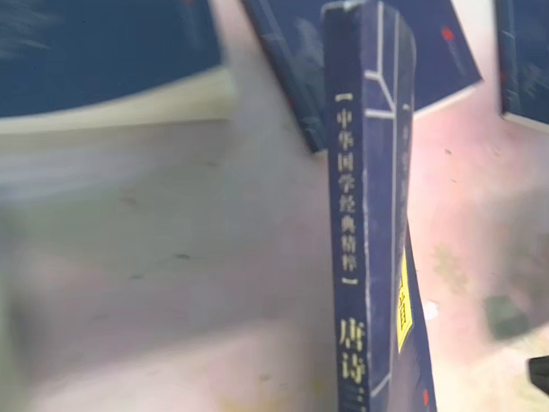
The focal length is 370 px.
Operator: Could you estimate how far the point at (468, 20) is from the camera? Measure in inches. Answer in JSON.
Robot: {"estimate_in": 11}
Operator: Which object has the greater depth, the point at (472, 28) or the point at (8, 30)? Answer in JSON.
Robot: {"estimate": "point at (472, 28)"}
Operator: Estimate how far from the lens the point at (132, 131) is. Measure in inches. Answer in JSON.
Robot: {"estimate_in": 8}
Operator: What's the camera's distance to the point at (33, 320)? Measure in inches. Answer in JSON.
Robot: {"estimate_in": 7}
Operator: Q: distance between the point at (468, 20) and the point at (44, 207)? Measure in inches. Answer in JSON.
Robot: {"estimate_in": 12}
